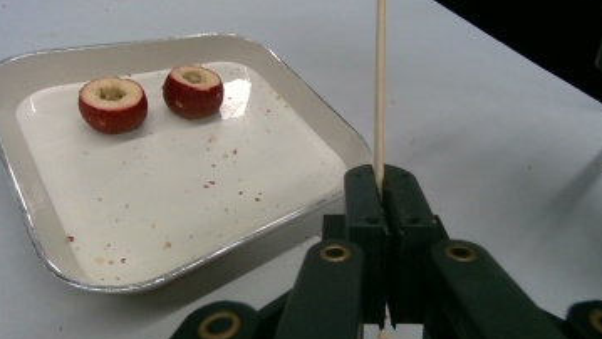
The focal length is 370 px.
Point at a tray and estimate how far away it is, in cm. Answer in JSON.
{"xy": [151, 198], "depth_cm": 16.3}
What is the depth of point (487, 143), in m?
0.274
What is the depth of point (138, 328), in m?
0.129
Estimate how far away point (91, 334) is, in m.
0.124
